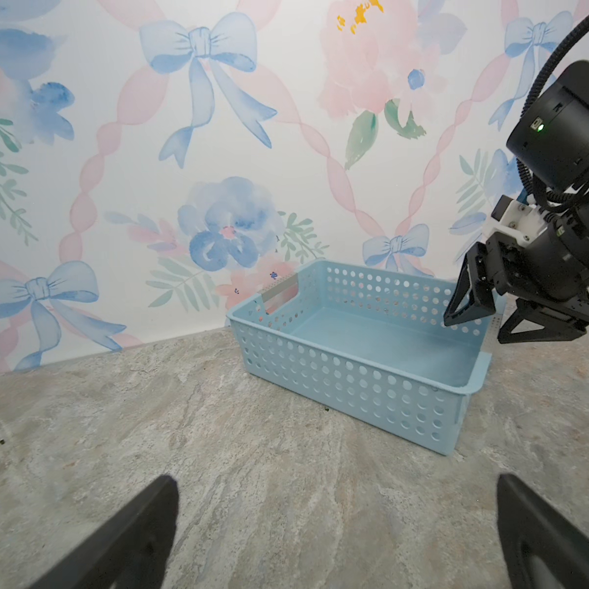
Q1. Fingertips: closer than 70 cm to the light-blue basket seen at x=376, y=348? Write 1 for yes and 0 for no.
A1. 1

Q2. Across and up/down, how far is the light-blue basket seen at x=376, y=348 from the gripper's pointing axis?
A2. right: 5.3 cm and down: 18.4 cm

